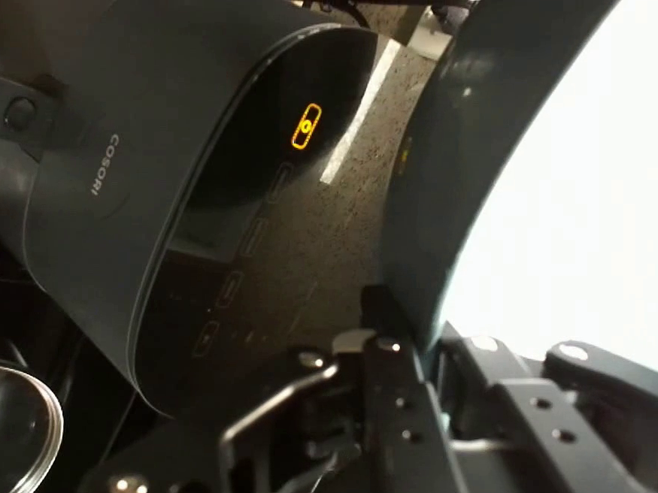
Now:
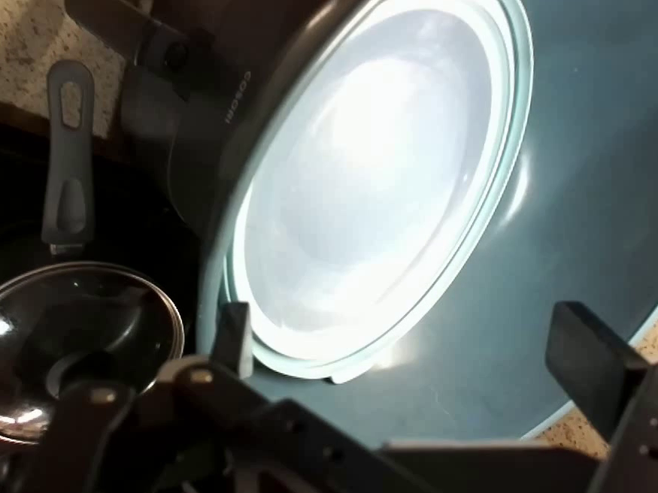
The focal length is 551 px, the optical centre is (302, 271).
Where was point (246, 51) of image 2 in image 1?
[109, 108]
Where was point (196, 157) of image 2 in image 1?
[59, 230]
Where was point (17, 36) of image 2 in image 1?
out of view
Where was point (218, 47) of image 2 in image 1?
[73, 100]
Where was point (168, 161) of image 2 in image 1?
[22, 231]
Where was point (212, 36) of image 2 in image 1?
[63, 85]
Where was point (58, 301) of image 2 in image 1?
out of view
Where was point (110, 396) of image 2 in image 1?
on the gripper
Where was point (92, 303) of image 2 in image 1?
out of view
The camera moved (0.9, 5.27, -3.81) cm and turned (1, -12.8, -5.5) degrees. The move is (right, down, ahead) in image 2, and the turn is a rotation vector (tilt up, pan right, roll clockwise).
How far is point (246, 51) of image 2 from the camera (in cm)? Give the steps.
In image 1: (109, 108)
Lens distortion: small
Corrected for the turn = (109, 108) rotated by (-1, 12.8, 5.5) degrees = (255, 115)
Shift in y = 115 - 51 = 64 px
Pixels from centre = 115 - 271 = -156 px
Depth = (focal length * move down - pixels from centre * move ahead) / shift = (551 * 5.27 - (-156) * (-3.81)) / 64 = (2903.77 - 594.36) / 64 = 2309.41 / 64 = 36.1 cm
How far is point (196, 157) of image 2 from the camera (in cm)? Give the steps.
In image 1: (59, 230)
Lens distortion: small
Corrected for the turn = (59, 230) rotated by (-1, 12.8, 5.5) degrees = (199, 226)
Shift in y = 226 - 157 = 69 px
Pixels from centre = 226 - 271 = -45 px
Depth = (focal length * move down - pixels from centre * move ahead) / shift = (551 * 5.27 - (-45) * (-3.81)) / 69 = (2903.77 - 171.45) / 69 = 2732.32 / 69 = 39.6 cm
